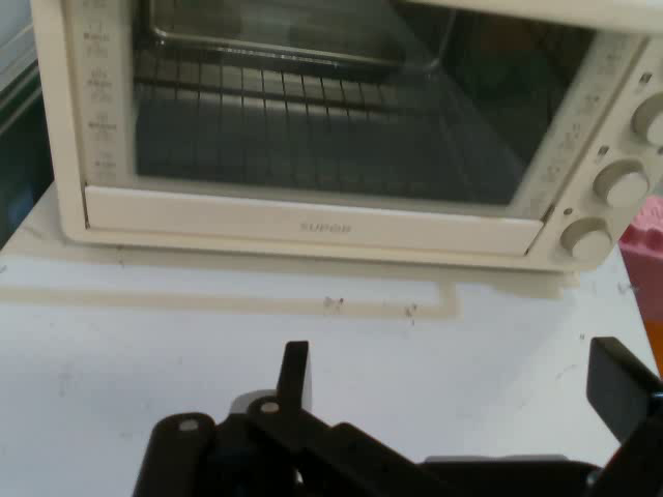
Could you estimate how far the cream toaster oven at (312,222) is from the camera? (Unit: centimetres) Answer in a sentence.
The cream toaster oven at (312,222) sits about 48.7 cm away.
how far is it the cream toaster oven at (312,222) to pixel (514,368)
(Unit: centimetres) Tell me briefly.
Straight line: 19.8 cm.
Compared with pixel (53,468), is pixel (514,368) closer to the camera? Write 1 for yes and 0 for no.
0
Please estimate how far pixel (260,210) lies from pixel (144,400). (Unit: centimetres) Answer in a sentence.
My estimate is 15.8 cm.
How far is pixel (632,167) to pixel (495,166)? (Unit: centimetres) Tell me briefly.
~9.7 cm
If I'm looking through this camera, how far away is pixel (144,400)? (Unit: centimetres) Tell me briefly.
Depth: 42.7 cm.
Say how far pixel (53,468) is from pixel (78,201). (Unit: centimetres) Tell me briefly.
Roughly 18.3 cm.
